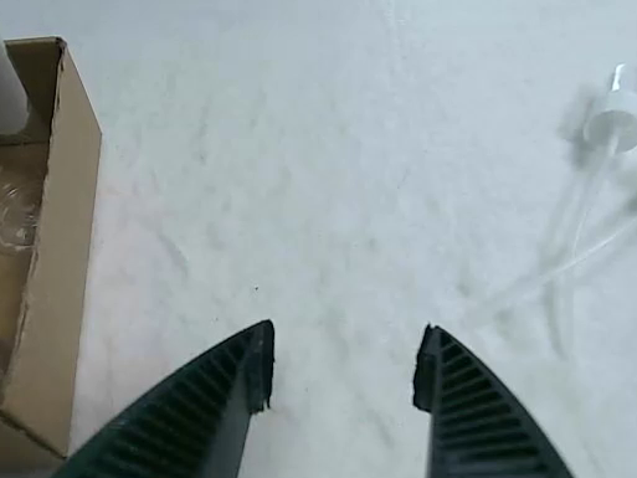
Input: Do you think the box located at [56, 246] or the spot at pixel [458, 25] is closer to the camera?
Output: Of the box located at [56, 246] and the spot at pixel [458, 25], the lower depth value goes to the box located at [56, 246].
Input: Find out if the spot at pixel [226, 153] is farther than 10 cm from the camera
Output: Yes.
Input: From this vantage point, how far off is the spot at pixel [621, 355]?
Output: The spot at pixel [621, 355] appears at a camera distance of 21.5 cm.
